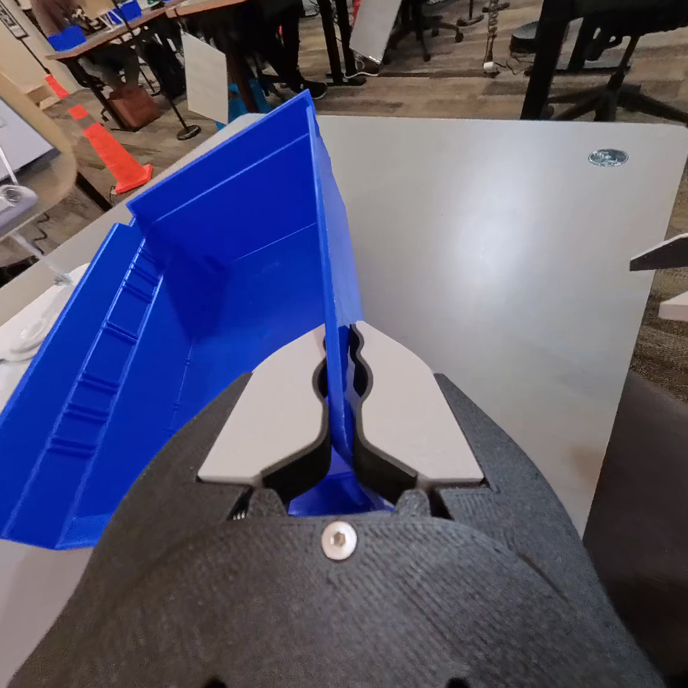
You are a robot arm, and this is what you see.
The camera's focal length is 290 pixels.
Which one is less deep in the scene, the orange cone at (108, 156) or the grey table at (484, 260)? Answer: grey table
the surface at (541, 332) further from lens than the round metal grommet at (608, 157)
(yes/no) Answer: no
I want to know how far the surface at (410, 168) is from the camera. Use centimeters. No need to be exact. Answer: 39
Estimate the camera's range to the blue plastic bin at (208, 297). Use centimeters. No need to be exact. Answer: 33
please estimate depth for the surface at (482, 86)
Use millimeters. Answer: 2012
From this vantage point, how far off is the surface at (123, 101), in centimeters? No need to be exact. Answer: 307
